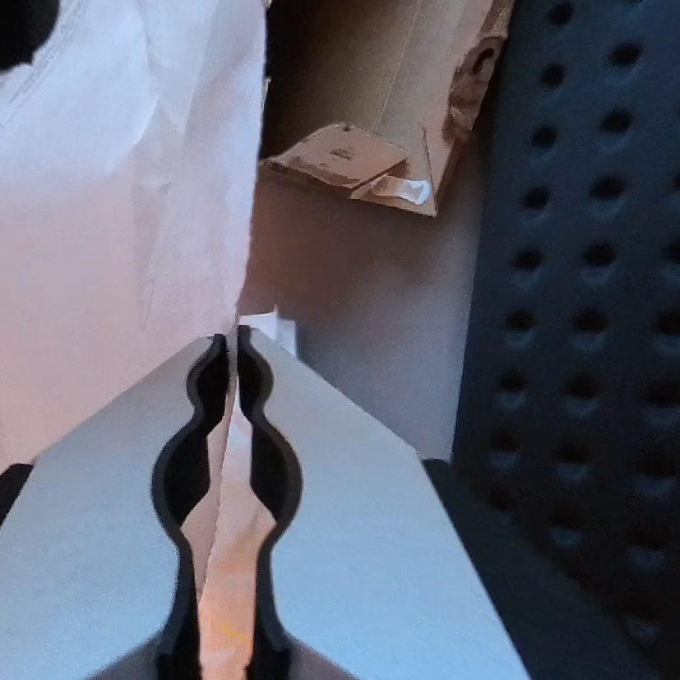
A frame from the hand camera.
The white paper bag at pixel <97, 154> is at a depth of 136 mm.
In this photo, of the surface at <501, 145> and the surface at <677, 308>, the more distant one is the surface at <501, 145>.
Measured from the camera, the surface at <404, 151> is 294 mm away.
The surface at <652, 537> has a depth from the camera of 209 mm.
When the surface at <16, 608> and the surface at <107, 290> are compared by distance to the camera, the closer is the surface at <16, 608>.
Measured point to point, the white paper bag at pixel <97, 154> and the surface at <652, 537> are 187 mm apart.
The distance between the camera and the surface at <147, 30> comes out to 137 mm.
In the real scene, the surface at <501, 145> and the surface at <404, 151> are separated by 46 mm, point to point.
